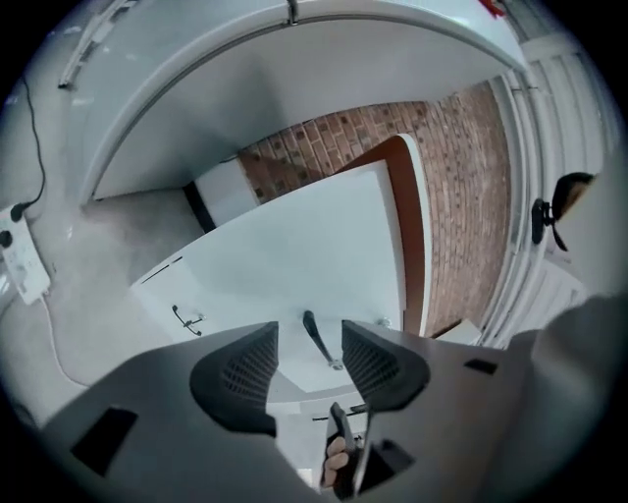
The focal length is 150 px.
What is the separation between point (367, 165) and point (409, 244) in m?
0.14

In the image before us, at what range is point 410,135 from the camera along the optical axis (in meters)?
0.61

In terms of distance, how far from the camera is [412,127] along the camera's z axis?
59.0cm

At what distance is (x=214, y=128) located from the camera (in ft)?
1.05

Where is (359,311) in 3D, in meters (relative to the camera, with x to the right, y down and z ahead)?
(0.101, 0.136, 0.304)

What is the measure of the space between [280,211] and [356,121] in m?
0.74

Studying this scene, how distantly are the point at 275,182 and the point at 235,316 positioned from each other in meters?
0.63

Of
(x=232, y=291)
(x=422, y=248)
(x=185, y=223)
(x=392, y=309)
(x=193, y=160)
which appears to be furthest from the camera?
(x=185, y=223)

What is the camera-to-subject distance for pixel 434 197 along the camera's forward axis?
743 millimetres

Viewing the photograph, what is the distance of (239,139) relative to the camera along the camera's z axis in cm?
48.3

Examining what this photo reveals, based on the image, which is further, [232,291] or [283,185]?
[283,185]

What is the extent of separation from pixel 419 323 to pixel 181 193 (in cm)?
112.2

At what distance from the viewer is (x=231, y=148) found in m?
0.52

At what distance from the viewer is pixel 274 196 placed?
0.72 meters

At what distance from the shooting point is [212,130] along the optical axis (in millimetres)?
324

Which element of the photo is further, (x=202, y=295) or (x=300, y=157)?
(x=300, y=157)

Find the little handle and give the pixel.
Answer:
[317,338]

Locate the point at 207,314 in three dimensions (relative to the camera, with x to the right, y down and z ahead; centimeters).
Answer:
(-25.4, 15.5, 29.4)
